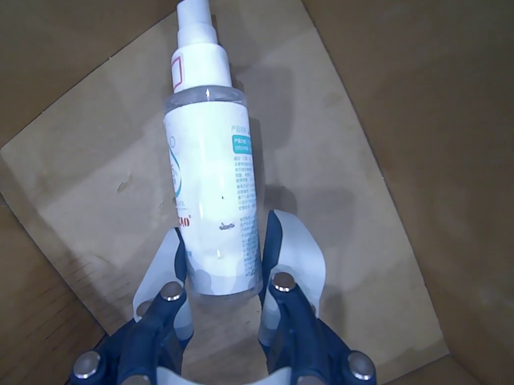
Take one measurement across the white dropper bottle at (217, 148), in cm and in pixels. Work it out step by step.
Physical span: about 3.3 cm
Edges: (170, 154), (251, 144)
Span in pixels = sqrt((251 - 170)^2 + (154 - 144)^2) = 82 px
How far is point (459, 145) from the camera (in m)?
0.075
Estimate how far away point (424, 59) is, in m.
0.069
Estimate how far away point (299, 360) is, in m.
0.065
